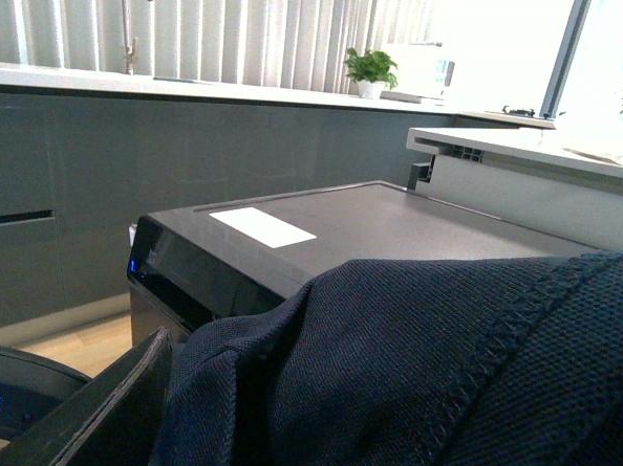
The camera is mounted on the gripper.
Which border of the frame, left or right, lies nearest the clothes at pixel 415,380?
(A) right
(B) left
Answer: A
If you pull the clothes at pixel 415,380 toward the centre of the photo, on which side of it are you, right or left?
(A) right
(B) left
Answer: B
